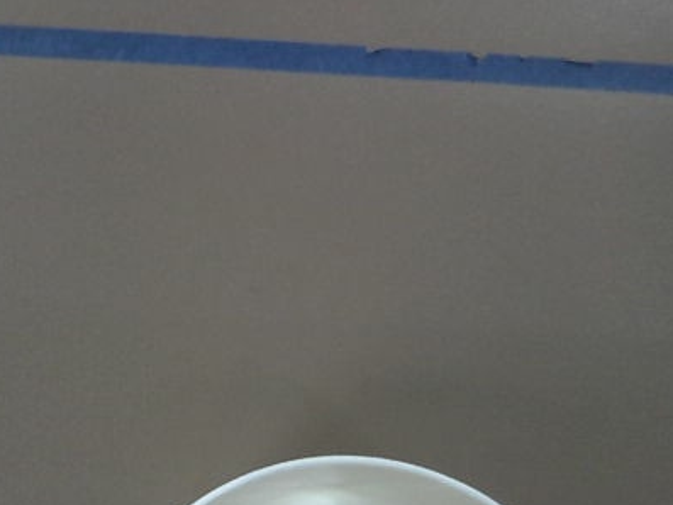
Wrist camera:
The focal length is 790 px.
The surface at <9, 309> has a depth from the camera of 0.22 m.
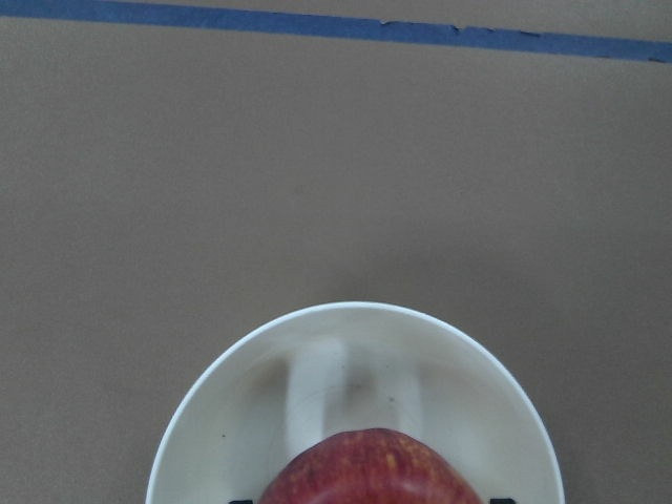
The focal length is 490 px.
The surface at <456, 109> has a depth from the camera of 0.20 m.
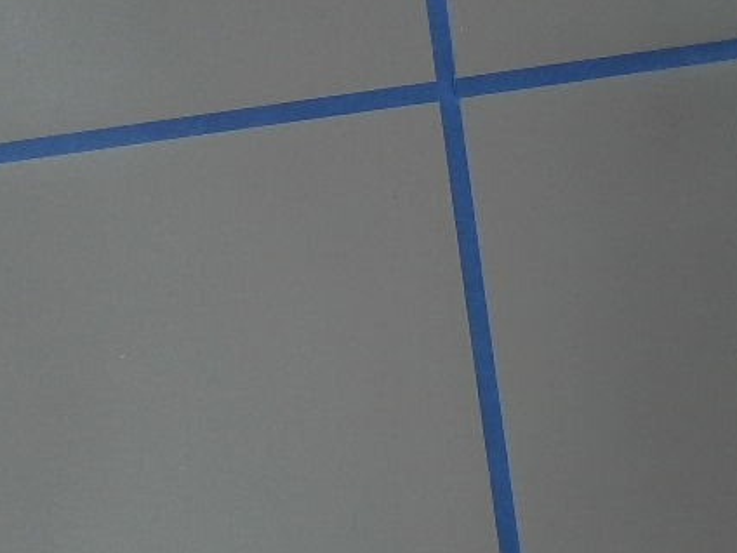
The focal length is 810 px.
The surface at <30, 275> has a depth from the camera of 0.40 m.
